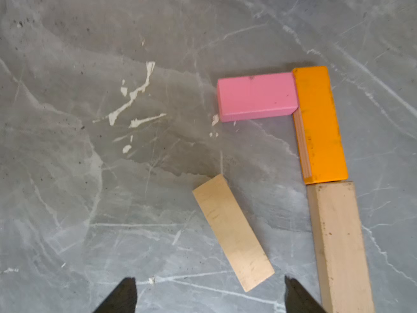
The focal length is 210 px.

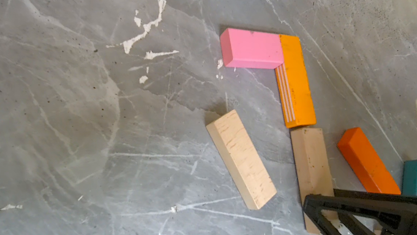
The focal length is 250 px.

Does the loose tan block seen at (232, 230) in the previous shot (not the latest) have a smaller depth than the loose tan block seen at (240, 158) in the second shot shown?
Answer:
Yep.
